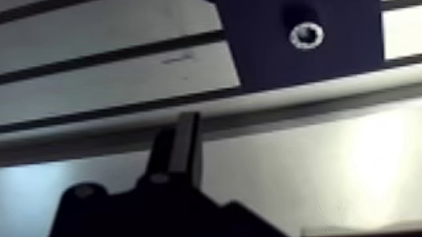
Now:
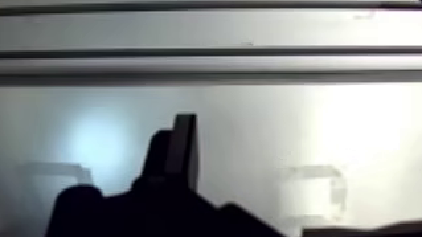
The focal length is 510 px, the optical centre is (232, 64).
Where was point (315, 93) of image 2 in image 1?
hidden
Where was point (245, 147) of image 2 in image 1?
hidden
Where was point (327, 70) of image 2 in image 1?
[160, 125]
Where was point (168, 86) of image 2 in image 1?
out of view
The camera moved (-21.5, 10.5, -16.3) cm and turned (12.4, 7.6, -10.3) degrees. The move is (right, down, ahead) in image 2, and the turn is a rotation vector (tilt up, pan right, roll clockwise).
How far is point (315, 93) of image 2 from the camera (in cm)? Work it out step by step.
In image 1: hidden, so can't triangulate
Estimated depth ~ 51.7 cm
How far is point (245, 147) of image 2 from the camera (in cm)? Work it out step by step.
In image 1: hidden, so can't triangulate
Estimated depth ~ 55.0 cm
